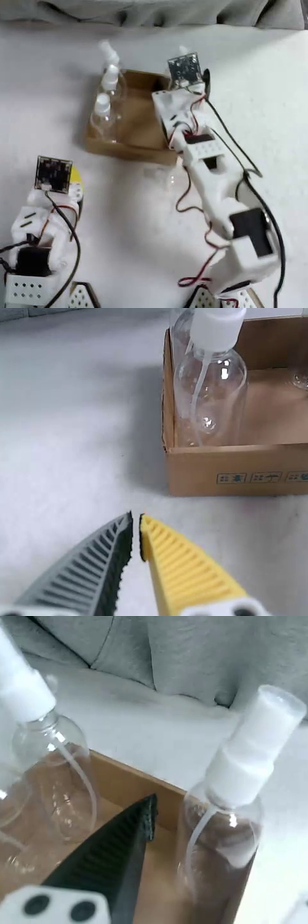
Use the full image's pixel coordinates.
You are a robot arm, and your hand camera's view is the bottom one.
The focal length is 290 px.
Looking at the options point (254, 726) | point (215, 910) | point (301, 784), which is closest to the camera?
point (254, 726)

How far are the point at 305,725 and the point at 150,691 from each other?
18.1cm

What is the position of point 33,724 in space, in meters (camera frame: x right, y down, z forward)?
(-0.057, -0.022, 0.145)

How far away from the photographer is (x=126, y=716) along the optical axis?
0.319 meters

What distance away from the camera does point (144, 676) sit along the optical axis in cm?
31.8

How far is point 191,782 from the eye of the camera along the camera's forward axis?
10.09 inches

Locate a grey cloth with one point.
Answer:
[225, 655]

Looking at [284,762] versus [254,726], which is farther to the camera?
[284,762]

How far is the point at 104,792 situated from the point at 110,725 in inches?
4.03

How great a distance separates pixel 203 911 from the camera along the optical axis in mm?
183

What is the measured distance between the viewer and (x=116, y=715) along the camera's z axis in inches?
12.59

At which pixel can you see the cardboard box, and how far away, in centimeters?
(128, 784), 20.4 centimeters

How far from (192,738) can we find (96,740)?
96mm

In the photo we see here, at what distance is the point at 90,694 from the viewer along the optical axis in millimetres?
343

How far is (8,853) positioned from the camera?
0.687 ft

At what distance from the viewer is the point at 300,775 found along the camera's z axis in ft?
0.858

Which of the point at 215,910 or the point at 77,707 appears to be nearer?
the point at 215,910

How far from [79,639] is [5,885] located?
0.721ft

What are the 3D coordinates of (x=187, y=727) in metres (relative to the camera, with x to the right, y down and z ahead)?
(0.036, -0.046, 0.306)
